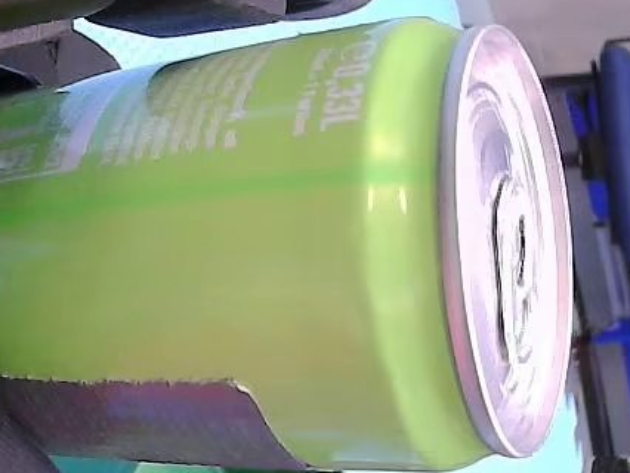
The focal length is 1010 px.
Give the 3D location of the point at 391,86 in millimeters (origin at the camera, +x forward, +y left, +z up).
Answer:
(106, -8, 16)

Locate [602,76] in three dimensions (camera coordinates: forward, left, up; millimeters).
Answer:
(1973, -608, 339)

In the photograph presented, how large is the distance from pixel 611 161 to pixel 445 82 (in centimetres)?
195.1

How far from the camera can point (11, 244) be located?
0.122m

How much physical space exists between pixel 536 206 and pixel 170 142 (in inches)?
1.93

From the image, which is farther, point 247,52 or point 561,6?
point 561,6

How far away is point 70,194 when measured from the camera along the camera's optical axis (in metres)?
0.119

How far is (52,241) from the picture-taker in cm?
11.9

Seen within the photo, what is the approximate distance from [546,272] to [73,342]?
6.3cm

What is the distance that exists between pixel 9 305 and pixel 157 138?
0.097ft

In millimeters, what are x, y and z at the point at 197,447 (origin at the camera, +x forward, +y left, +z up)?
(125, 15, -27)

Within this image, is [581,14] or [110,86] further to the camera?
[581,14]

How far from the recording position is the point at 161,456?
0.131m

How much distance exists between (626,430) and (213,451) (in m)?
3.277

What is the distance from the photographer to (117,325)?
0.116 metres

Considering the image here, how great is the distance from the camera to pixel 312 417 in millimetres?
112

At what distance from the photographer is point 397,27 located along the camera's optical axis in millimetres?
114

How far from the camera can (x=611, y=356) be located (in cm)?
302.8

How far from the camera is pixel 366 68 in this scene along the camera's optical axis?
0.354 ft

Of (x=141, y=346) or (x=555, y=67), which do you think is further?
(x=555, y=67)
